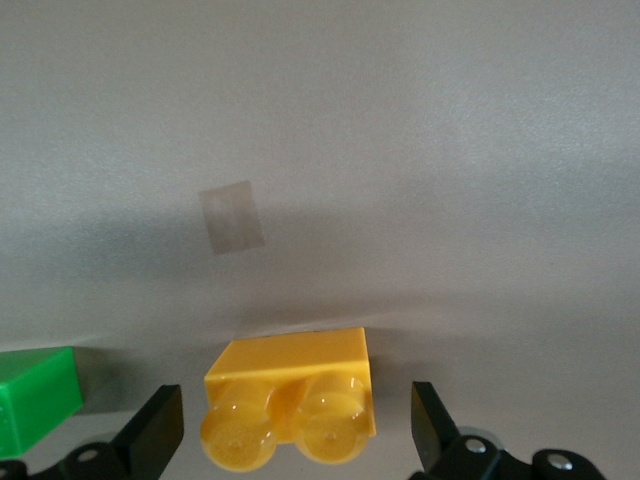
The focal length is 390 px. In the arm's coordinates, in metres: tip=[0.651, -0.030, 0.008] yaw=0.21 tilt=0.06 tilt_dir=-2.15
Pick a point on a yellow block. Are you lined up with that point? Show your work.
Yellow block: at (292, 387)
Going straight down, the gripper lands at: (298, 390)
Offset right in the picture ~ -0.001 m
Offset up in the picture ~ 0.010 m
Picture right, in the arm's axes = (cos(yaw), sin(yaw)) = (cos(0.21), sin(0.21)) = (0.978, 0.208)
Picture up, in the arm's axes = (-sin(yaw), cos(yaw)) = (-0.208, 0.978)
Move = offset right * picture right + offset up * picture up = -0.001 * (0.978, 0.208) + 0.010 * (-0.208, 0.978) = (-0.003, 0.010) m
New position = tip + move = (0.651, -0.030) + (-0.003, 0.010) = (0.648, -0.020) m
Distance to move = sqrt((-0.003)**2 + 0.010**2) = 0.010 m
Lined up (within 0.02 m)? 0.010 < 0.02, so yes
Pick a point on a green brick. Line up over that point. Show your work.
Green brick: at (41, 395)
Going straight down, the gripper lands at: (298, 390)
Offset right in the picture ~ -0.109 m
Offset up in the picture ~ 0.000 m
Picture right, in the arm's axes = (cos(yaw), sin(yaw)) = (cos(0.21), sin(0.21)) = (0.978, 0.208)
Picture up, in the arm's axes = (-sin(yaw), cos(yaw)) = (-0.208, 0.978)
Move = offset right * picture right + offset up * picture up = -0.109 * (0.978, 0.208) + 0.000 * (-0.208, 0.978) = (-0.107, -0.023) m
New position = tip + move = (0.651, -0.030) + (-0.107, -0.023) = (0.544, -0.053) m
Distance to move = sqrt((-0.107)**2 + (-0.023)**2) = 0.109 m
Lined up before moving (within 0.02 m)? 0.109 >= 0.02, so no
